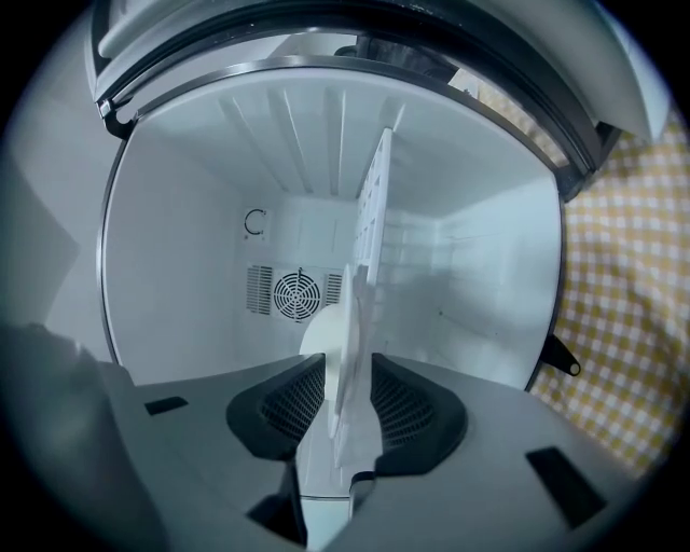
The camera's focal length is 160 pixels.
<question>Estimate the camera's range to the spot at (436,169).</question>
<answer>136 mm</answer>
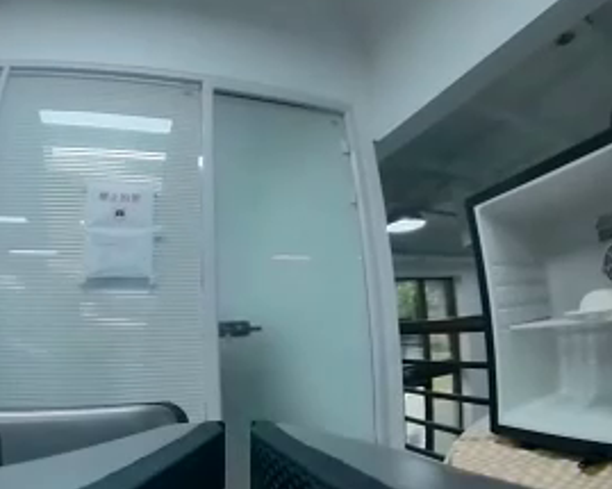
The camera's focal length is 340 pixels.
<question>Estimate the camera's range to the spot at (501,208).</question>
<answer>654 mm</answer>
